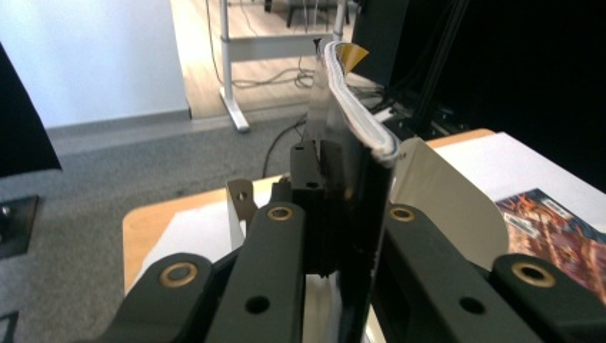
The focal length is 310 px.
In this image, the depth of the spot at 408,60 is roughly 189.3 centimetres.
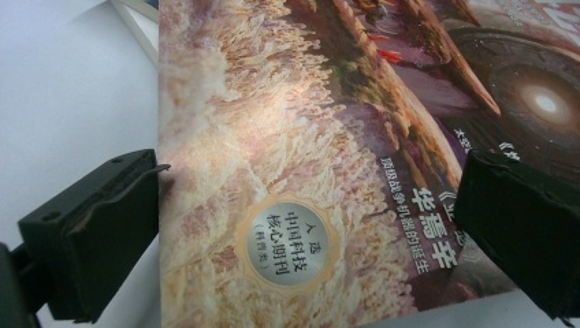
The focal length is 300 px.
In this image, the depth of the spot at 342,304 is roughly 7.5 centimetres.
